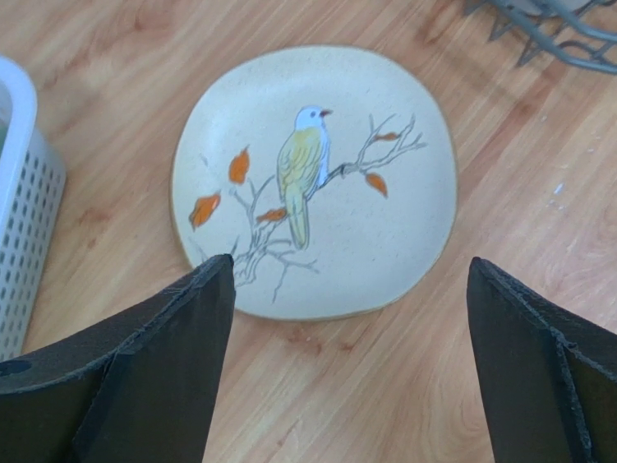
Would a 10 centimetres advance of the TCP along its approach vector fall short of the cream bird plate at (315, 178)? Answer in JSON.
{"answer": true}
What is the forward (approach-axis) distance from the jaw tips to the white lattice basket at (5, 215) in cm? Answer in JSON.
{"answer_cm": 10.1}
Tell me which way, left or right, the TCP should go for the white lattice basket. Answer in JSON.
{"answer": "left"}
